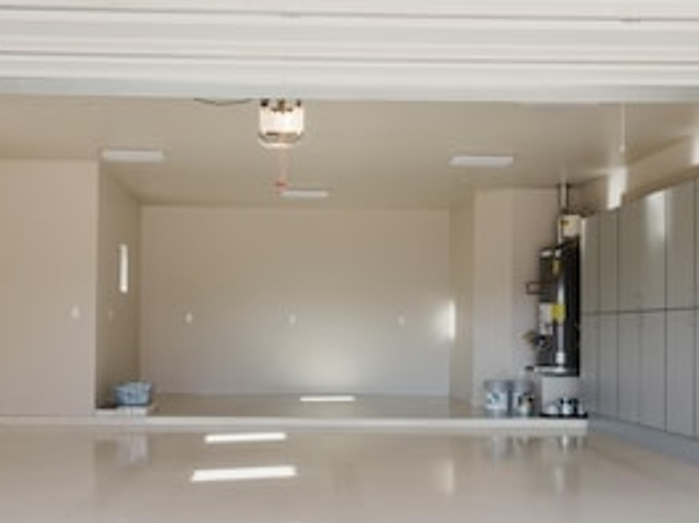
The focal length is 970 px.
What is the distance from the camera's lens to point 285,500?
18.9ft

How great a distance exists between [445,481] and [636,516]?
4.81 ft

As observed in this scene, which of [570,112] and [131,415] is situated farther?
[131,415]

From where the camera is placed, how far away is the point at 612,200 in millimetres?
11056

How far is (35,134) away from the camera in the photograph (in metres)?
8.66

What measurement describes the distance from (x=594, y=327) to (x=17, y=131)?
19.6ft

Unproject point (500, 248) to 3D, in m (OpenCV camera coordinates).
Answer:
(1.84, -0.15, 12.12)

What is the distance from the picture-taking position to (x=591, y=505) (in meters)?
5.72

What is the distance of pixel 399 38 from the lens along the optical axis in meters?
4.44

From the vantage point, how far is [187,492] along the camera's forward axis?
5.98 metres

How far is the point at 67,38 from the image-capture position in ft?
14.1

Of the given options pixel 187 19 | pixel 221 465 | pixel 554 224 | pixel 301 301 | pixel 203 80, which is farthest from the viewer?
pixel 301 301

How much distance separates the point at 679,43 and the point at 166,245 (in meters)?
10.6

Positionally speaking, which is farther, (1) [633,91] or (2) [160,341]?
(2) [160,341]

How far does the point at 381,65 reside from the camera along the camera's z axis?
4874 mm

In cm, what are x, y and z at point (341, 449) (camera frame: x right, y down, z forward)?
(-8, 163, 827)

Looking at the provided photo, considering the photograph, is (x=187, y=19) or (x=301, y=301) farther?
(x=301, y=301)

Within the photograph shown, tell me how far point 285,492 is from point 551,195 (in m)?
7.21

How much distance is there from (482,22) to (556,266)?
721 centimetres

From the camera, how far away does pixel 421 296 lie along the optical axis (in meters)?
14.6

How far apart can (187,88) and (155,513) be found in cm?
233

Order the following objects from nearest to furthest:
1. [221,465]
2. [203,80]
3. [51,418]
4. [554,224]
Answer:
[203,80]
[221,465]
[51,418]
[554,224]

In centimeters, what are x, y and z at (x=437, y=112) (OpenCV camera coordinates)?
(68, -117, 785)
